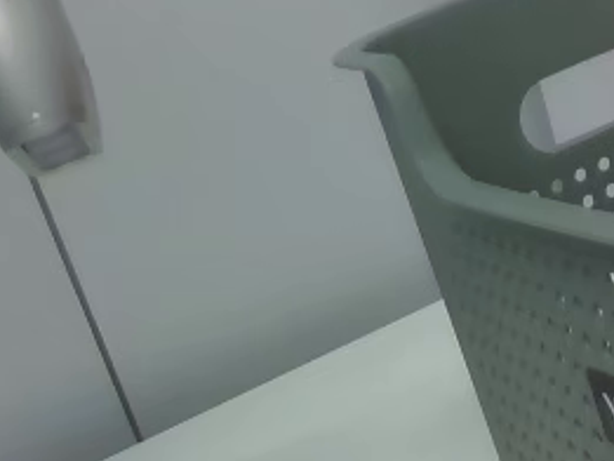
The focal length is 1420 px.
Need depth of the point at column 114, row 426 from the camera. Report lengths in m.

It's about 0.828 m away.

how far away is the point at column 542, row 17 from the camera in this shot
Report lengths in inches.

Its depth is about 20.0 in.

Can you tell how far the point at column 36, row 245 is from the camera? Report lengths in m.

Around 0.793 m.

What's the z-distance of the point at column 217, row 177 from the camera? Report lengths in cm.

The point at column 217, row 177 sits about 82.0 cm away.

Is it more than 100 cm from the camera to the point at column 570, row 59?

No

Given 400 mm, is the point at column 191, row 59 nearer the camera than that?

No

